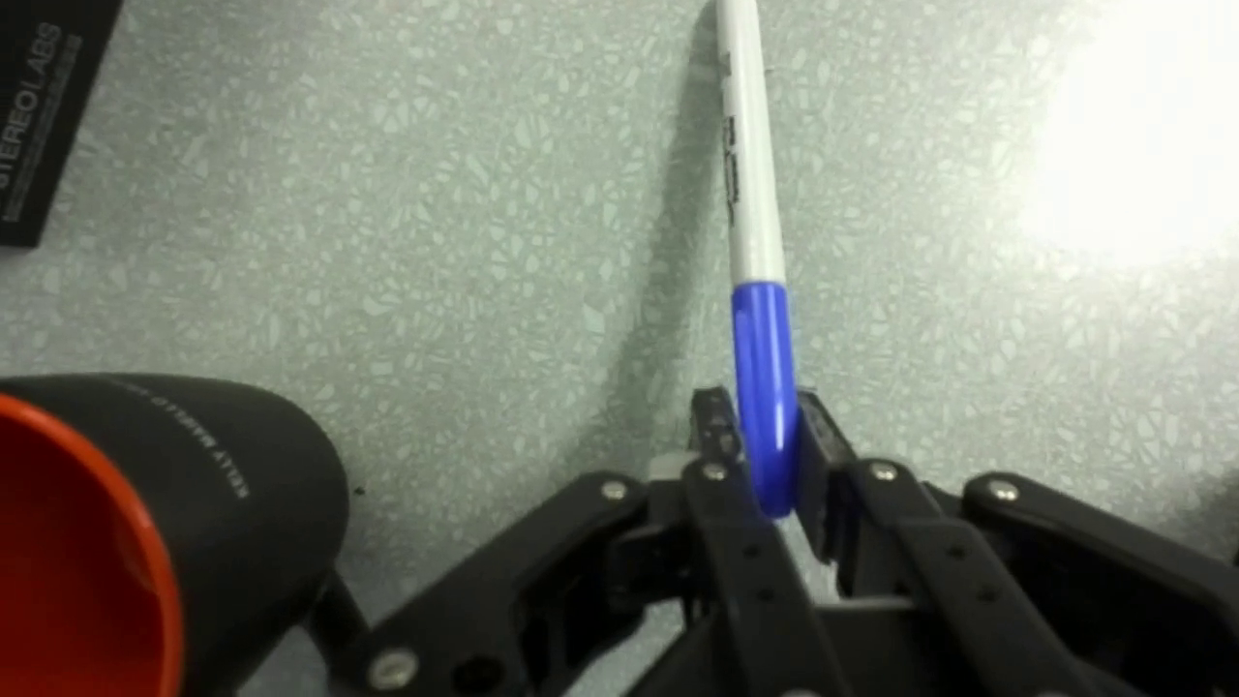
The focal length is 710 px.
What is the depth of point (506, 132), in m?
0.197
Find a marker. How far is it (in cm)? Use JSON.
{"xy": [759, 274], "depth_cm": 16.2}
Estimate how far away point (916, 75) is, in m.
0.186
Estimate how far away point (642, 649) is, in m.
0.200
